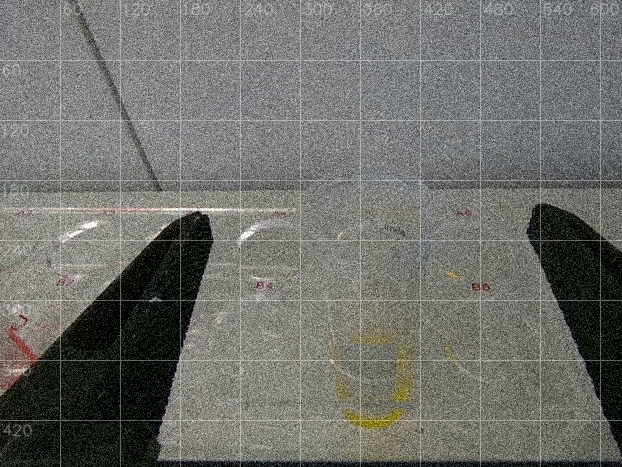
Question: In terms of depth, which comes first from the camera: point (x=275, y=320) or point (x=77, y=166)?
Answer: point (x=275, y=320)

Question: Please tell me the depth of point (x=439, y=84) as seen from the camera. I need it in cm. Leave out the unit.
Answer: 24.8

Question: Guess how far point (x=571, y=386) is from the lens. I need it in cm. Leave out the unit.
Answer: 18.0

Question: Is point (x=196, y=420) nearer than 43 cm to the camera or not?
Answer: yes

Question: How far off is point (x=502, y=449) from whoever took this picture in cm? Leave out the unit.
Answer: 16.4

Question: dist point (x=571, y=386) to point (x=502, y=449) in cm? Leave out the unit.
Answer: 4.6

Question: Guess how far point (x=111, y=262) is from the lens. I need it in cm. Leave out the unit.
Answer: 26.1

